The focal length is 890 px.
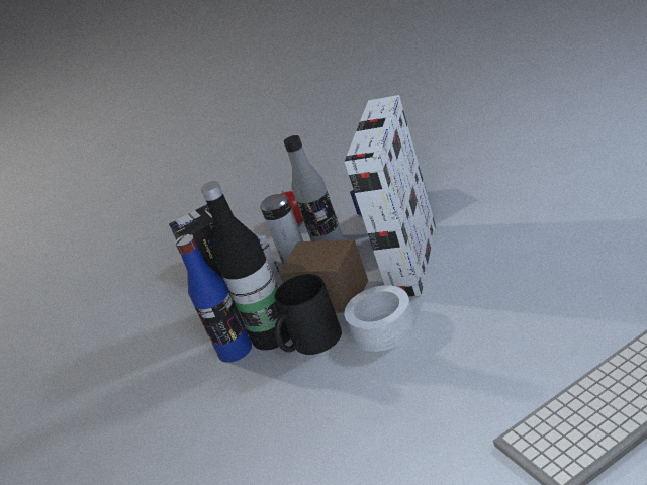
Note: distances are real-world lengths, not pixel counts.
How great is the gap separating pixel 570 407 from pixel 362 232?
64.1cm

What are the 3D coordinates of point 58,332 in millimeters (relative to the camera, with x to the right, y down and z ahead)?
(-511, 174, 1723)

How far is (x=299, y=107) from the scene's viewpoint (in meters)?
2.288

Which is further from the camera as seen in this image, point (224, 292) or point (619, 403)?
point (224, 292)

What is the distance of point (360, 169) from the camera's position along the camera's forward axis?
4.449 feet

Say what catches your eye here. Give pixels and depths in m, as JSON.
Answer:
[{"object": "bottle", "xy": [311, 195], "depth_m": 1.604}, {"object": "box", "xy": [391, 194], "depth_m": 1.376}, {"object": "can", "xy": [281, 224], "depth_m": 1.615}, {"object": "mug", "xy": [308, 317], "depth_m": 1.392}]

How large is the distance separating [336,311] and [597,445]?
539mm

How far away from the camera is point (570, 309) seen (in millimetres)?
1334

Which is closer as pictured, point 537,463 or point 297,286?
point 537,463

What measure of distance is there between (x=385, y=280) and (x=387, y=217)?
0.415 ft

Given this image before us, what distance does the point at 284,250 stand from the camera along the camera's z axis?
64.76 inches

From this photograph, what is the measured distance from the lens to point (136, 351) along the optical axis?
159.1cm

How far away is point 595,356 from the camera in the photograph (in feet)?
4.061

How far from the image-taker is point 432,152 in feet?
6.160

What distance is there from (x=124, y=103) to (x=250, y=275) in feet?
4.861

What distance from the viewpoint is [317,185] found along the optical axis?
1.603 m

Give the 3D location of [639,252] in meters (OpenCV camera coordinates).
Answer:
(0.502, 0.015, 1.398)
